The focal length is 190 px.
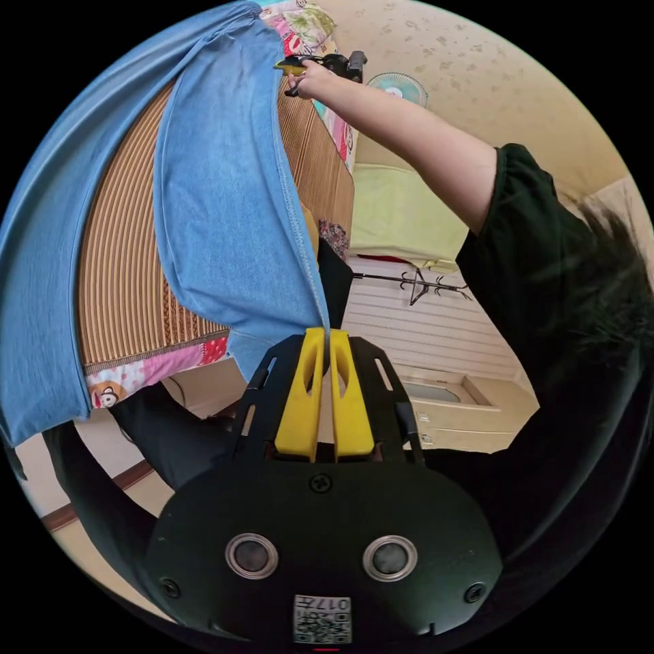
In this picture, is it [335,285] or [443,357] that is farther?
[443,357]

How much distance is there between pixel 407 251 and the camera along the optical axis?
200.9 centimetres

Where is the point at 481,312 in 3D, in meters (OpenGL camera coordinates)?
(2.167, 0.300, -2.227)

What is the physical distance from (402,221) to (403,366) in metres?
1.915

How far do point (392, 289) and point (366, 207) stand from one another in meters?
1.115

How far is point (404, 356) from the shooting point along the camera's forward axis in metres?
2.661

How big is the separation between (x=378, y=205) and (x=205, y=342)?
7.379 feet

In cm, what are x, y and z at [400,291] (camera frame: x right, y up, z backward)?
(95.1, 56.8, -245.0)

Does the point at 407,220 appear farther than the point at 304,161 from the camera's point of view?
Yes

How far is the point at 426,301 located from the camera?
2.403 metres

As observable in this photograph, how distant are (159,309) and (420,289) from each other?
261.2 centimetres

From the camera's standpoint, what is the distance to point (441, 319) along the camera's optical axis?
2.411 meters

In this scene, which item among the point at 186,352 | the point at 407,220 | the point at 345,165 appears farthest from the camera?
the point at 407,220

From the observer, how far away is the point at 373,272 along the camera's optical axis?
2459 mm

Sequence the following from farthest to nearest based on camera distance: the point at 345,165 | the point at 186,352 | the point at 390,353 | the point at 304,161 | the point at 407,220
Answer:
the point at 390,353
the point at 407,220
the point at 345,165
the point at 304,161
the point at 186,352

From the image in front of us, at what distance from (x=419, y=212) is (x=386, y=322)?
1.498 metres

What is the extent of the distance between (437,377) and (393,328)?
1.016 m

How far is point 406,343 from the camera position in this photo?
8.575ft

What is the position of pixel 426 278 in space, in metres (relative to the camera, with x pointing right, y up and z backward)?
(1.268, 0.715, -2.281)

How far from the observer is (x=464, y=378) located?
94.47 inches

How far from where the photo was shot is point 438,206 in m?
1.758

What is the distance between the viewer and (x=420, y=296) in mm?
2401
